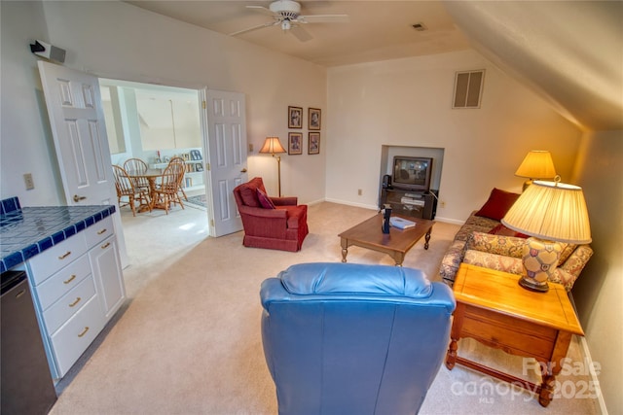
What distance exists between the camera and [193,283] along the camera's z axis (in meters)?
2.88

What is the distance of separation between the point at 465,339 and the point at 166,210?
17.0 feet

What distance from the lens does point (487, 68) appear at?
13.6 ft

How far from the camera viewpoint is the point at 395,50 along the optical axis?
4.32 m

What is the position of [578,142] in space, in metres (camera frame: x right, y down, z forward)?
(3.46, -0.85, 3.64)

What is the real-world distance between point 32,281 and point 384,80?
17.4 feet

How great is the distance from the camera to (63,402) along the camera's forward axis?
1.60 m

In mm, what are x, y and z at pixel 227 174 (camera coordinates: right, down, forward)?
(-1220, -480, 4074)

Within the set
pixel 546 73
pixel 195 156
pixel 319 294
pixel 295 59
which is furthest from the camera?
pixel 195 156

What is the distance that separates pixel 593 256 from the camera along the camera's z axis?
216 cm

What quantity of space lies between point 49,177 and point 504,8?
341cm

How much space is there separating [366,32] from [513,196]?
9.28 feet

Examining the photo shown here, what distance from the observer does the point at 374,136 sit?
5.42 metres

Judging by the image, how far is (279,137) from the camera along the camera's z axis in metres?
4.92

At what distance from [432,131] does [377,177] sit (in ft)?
4.23

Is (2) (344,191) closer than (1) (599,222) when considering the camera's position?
No

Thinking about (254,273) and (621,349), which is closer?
(621,349)

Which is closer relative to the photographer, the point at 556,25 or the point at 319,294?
the point at 319,294

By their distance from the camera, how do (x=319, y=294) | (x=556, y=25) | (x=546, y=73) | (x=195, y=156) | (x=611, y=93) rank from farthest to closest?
1. (x=195, y=156)
2. (x=546, y=73)
3. (x=611, y=93)
4. (x=556, y=25)
5. (x=319, y=294)

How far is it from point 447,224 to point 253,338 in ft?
13.0

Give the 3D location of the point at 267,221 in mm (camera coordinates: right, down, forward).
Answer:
(-570, 175, 3615)

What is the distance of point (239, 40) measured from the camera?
13.0 feet

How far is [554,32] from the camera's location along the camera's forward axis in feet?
3.90
